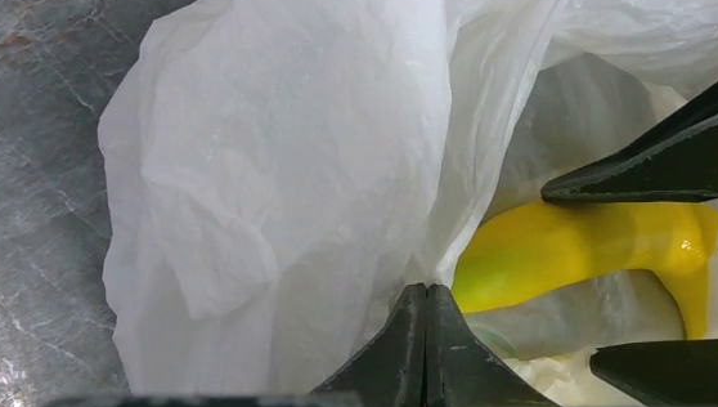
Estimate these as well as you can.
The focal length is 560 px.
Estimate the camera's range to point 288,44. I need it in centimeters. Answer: 12.1 cm
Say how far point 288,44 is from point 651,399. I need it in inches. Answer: 5.7 in
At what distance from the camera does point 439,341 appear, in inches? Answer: 4.0 in
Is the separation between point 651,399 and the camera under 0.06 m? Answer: no
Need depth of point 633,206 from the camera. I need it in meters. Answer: 0.192 m
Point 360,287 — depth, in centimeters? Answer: 13.4 cm
